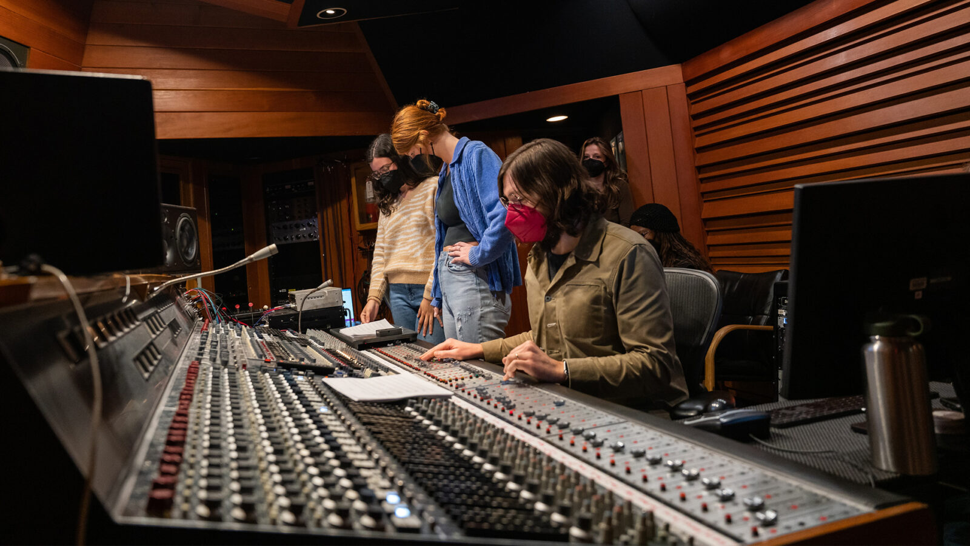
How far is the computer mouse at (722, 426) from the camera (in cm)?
108.5
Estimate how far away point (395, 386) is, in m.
1.314
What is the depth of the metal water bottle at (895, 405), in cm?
94.0
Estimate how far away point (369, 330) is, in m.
2.406
